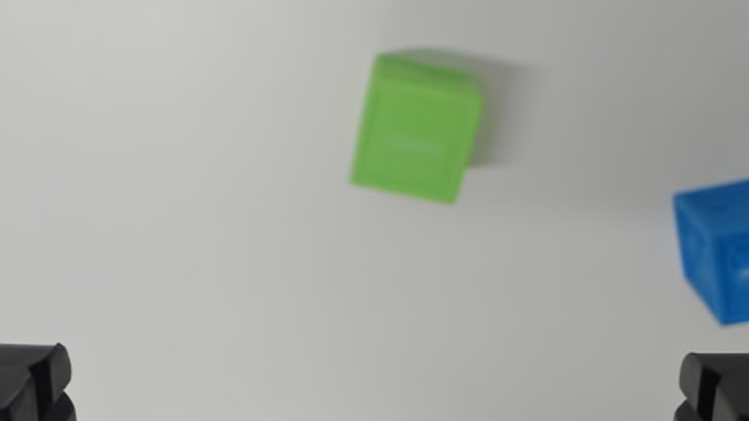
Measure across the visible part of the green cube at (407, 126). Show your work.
True size ≈ 5.4 cm
Edges: (362, 117), (473, 140)
Size in the image = √((473 − 362)² + (140 − 117)²) = 113 px
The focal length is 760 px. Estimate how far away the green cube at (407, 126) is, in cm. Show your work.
Depth = focal length × true size ÷ size in the image = 760 × 5.4 ÷ 113 = 36.3 cm
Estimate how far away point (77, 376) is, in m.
0.474
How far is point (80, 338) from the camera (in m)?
0.466
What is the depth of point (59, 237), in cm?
44.5
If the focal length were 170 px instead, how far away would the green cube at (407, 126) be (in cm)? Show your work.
Depth = focal length × true size ÷ size in the image = 170 × 5.4 ÷ 113 = 8.1 cm
